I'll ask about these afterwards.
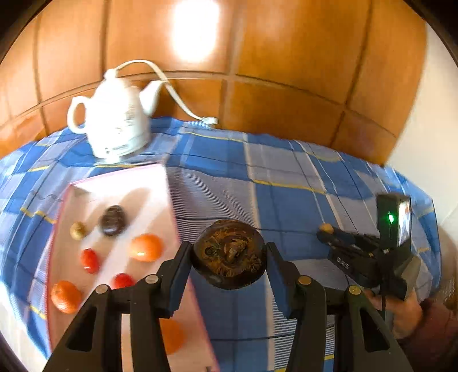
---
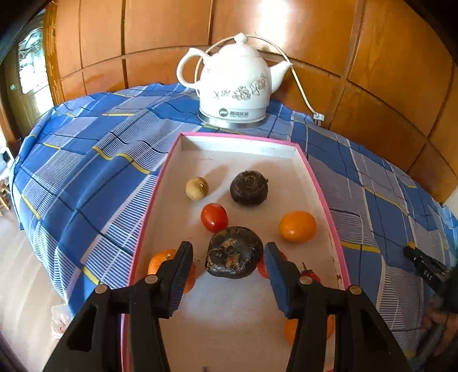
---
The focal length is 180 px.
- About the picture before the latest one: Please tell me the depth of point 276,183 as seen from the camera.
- Point 276,183 sits 0.34 metres from the camera.
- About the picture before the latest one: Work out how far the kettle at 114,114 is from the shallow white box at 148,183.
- A string stretched from the kettle at 114,114 to the shallow white box at 148,183 would measure 0.16 metres.
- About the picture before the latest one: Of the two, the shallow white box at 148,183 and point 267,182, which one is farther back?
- From the camera's viewpoint, the farther of the shallow white box at 148,183 and point 267,182 is point 267,182.
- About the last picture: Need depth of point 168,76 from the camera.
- The distance from the camera to point 168,76 is 0.48 metres.
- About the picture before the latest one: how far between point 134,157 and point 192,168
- The estimated distance from point 192,168 to point 134,157 is 0.14 metres.
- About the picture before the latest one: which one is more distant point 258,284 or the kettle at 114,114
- Of point 258,284 and the kettle at 114,114, the camera is farther from the kettle at 114,114.
